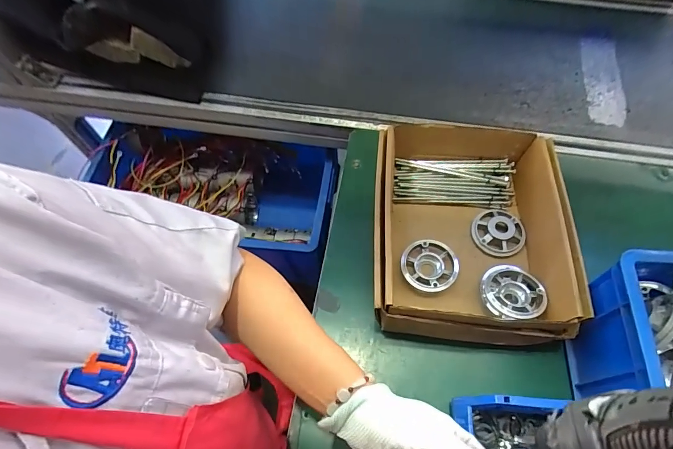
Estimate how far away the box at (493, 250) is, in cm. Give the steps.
Edges: (482, 128), (482, 345)
Physical size ≈ 31.5 cm
Apparent size = 345 - 128 = 217 px
Focal length ≈ 360 px
Depth = focal length * physical size / apparent size = 360 * 31.5 / 217 = 52.3 cm
